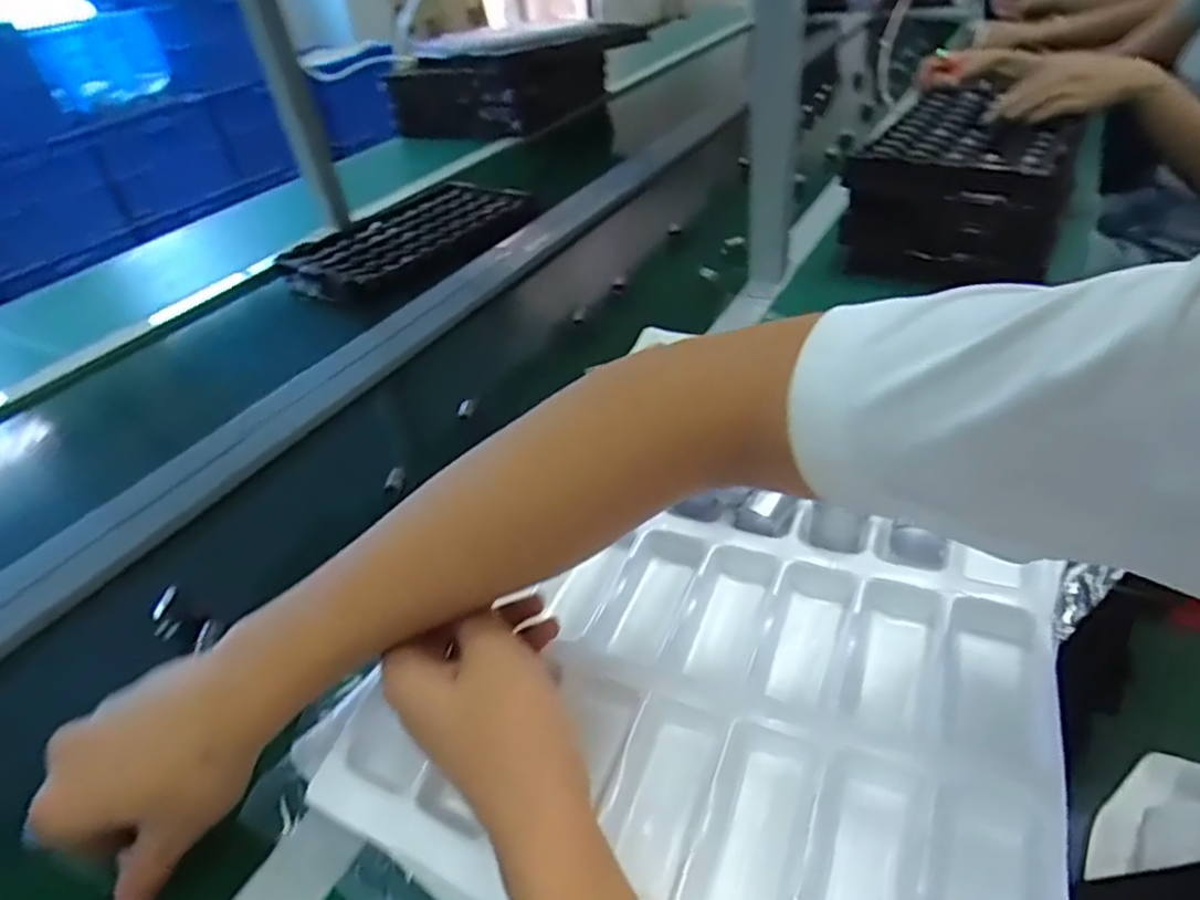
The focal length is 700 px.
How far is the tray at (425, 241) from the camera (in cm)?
109.1
